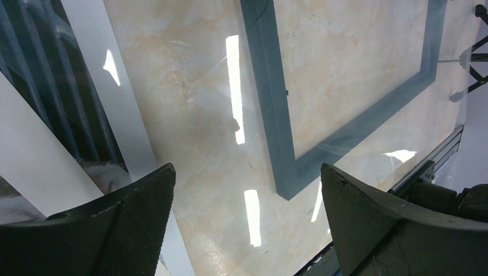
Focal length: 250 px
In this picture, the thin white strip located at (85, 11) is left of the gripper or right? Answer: Left.
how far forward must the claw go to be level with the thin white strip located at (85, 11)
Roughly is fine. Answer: 3 cm.
